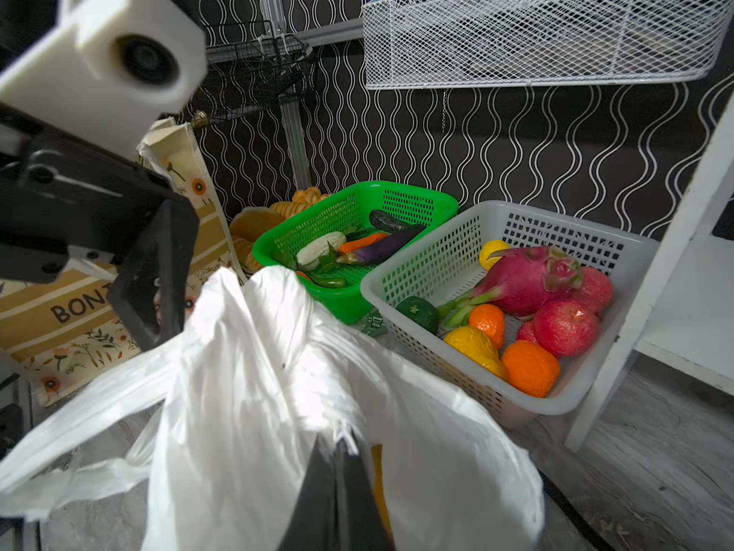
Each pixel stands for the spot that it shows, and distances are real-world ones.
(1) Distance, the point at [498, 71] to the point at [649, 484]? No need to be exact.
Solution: Approximately 0.43 meters
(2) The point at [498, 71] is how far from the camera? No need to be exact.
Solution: Approximately 0.38 meters
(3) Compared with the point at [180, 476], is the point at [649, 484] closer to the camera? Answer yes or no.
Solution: No
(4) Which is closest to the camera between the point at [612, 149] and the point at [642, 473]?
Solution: The point at [642, 473]
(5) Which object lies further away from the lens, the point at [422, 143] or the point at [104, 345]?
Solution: The point at [422, 143]
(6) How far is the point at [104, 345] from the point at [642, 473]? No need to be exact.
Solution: Approximately 0.71 meters
